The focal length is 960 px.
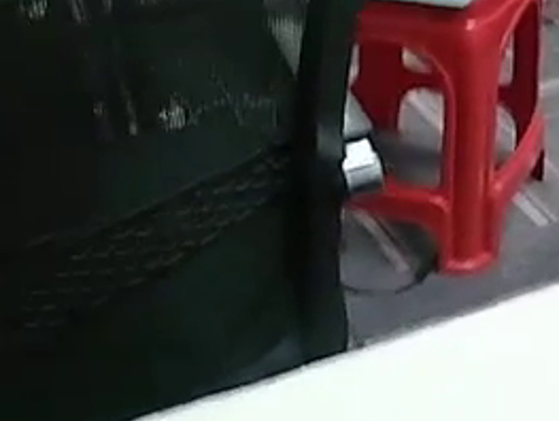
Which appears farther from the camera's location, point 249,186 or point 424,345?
point 249,186

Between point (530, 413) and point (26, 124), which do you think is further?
point (26, 124)

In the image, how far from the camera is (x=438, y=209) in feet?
5.12

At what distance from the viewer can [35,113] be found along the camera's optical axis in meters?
0.58

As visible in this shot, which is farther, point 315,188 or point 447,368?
point 315,188

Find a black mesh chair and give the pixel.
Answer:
(41, 190)

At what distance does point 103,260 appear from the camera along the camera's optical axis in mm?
683

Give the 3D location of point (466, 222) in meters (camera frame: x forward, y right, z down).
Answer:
(1.561, 0.285, 0.021)

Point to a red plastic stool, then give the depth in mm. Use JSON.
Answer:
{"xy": [464, 86], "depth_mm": 1417}

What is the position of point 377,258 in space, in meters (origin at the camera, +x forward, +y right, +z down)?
(1.656, 0.162, 0.082)

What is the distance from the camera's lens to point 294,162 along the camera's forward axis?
27.43 inches

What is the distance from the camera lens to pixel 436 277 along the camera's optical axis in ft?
5.27

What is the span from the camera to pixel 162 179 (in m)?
0.65

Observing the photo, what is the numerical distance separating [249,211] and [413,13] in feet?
2.52

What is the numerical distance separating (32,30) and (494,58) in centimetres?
97.2

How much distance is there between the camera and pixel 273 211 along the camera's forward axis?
0.72 metres

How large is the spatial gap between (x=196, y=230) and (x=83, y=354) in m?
0.14

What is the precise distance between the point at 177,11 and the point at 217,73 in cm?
6.0

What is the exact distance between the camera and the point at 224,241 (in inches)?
27.99
